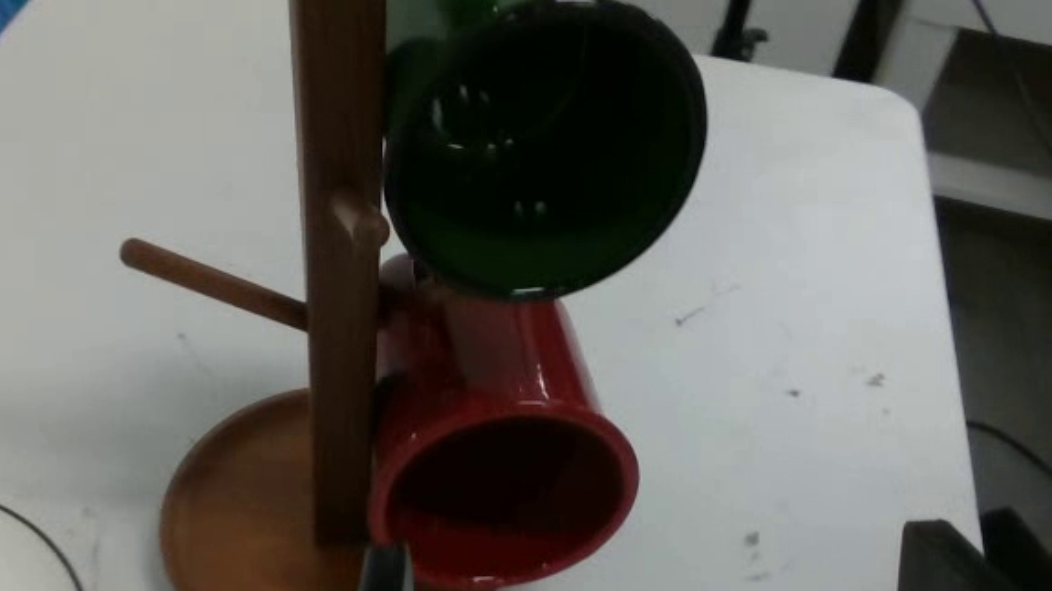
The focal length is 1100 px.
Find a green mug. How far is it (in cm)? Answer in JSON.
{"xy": [546, 116], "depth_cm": 36.0}
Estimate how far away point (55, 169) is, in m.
0.600
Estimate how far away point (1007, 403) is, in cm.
127.6
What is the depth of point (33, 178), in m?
0.593
